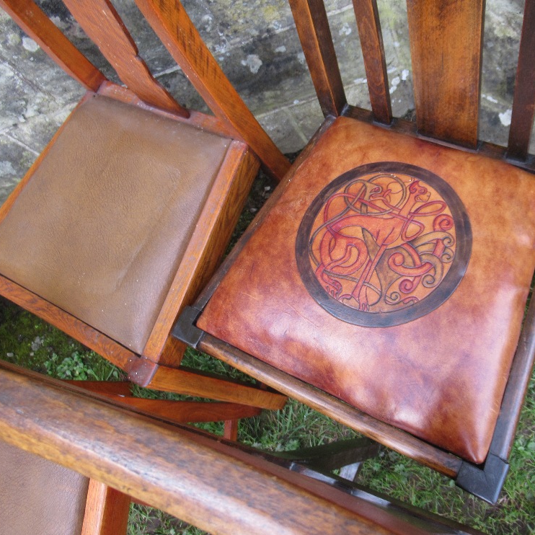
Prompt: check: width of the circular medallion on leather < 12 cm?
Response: no

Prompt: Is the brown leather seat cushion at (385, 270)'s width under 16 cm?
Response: no

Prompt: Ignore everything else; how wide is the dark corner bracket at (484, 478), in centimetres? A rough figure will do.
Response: ~6 cm

